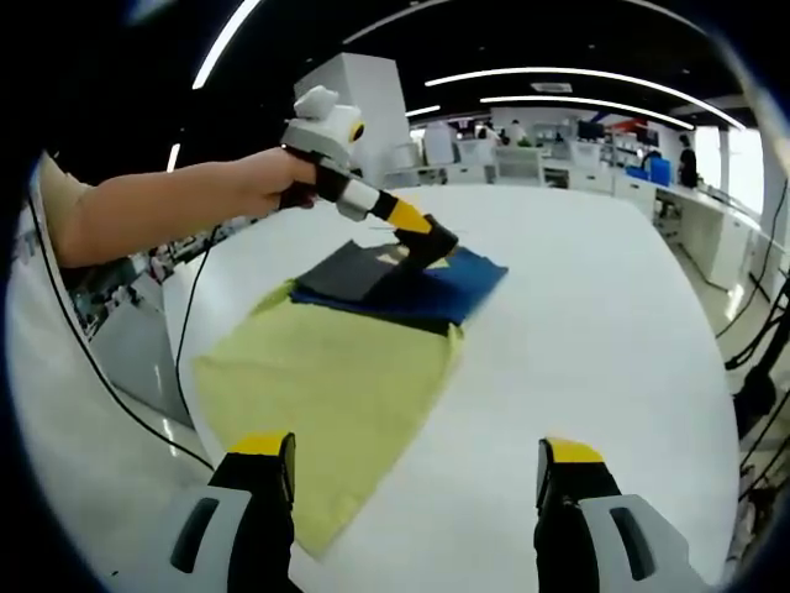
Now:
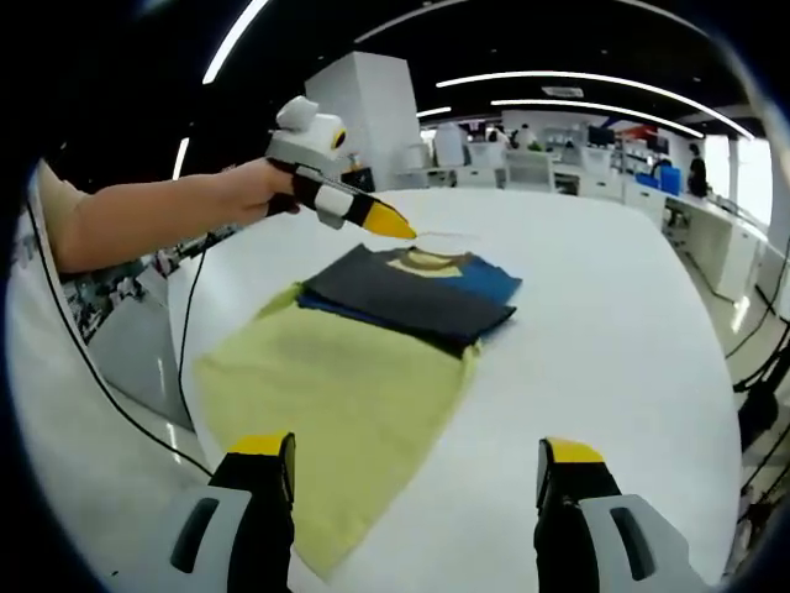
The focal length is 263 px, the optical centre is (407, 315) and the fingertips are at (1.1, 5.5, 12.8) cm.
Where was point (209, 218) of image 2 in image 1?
[220, 209]
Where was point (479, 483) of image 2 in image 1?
[467, 465]
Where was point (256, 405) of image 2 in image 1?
[252, 399]
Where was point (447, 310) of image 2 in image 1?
[433, 299]
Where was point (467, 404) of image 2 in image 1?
[452, 389]
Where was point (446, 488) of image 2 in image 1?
[434, 470]
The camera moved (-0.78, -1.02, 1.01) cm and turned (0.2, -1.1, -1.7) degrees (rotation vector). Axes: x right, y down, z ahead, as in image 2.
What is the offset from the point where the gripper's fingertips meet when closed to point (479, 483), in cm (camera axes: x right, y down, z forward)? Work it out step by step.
In image 1: (467, 465)
Lens distortion: too large to triangulate
Depth ≈ 14.3 cm
Right of the camera ≈ 4.8 cm
Down from the camera ≈ 11.1 cm
Offset = (right, down, depth) - fingertips = (4.8, 11.1, 14.3) - (1.1, 5.5, 12.8) = (3.7, 5.6, 1.5) cm
Is that point where the fingertips would close? no
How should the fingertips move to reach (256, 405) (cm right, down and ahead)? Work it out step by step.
In image 1: (252, 399)
Lens distortion: too large to triangulate
Depth ≈ 23.1 cm
Right of the camera ≈ -15.9 cm
Down from the camera ≈ 9.5 cm
Offset = (right, down, depth) - fingertips = (-15.9, 9.5, 23.1) - (1.1, 5.5, 12.8) = (-17.0, 4.0, 10.3) cm
Is that point where the fingertips would close? no
